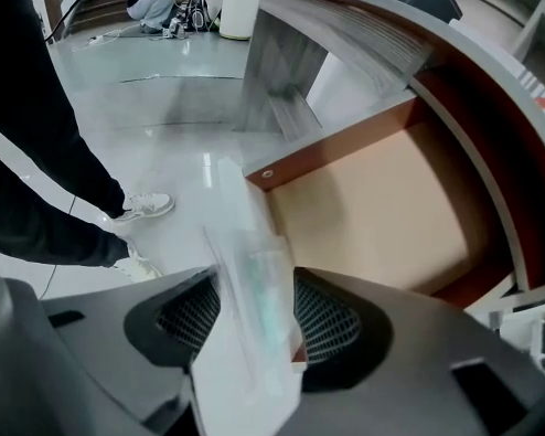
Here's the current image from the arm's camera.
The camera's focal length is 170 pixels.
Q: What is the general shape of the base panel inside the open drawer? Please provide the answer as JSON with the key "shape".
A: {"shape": "rectangular"}
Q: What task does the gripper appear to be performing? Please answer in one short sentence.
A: The gripper appears to be moving a clear plastic item at an open drawer.
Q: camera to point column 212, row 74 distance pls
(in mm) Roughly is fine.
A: about 569 millimetres
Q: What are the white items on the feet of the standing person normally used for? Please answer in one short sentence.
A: They are shoes, which are normally worn to protect and support the feet while walking.
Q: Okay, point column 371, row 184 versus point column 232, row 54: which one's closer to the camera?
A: point column 371, row 184
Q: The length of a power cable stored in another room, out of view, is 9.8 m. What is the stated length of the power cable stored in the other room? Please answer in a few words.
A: 9.8 m
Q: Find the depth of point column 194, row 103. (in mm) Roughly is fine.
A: about 647 millimetres
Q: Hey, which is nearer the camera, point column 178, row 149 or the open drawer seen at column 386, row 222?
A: the open drawer seen at column 386, row 222
